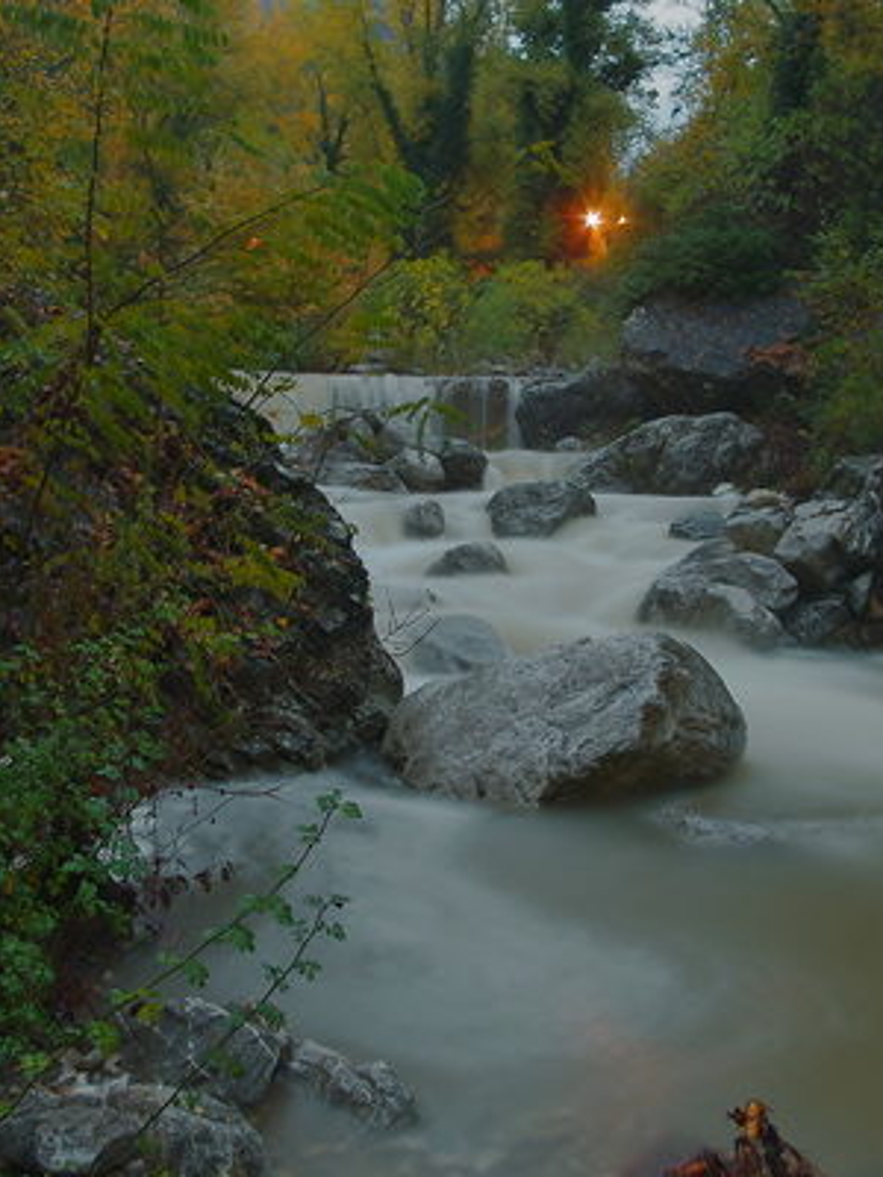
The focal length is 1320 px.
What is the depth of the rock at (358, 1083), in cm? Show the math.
Endpoints: (282, 1049), (417, 1111)
Actual span ≈ 35.4 cm
Apparent span = √((417 - 282)² + (1111 - 1049)²) = 149 px
Depth = focal length · actual span / apparent span = 1320 · 35.4 / 149 = 313.6 cm
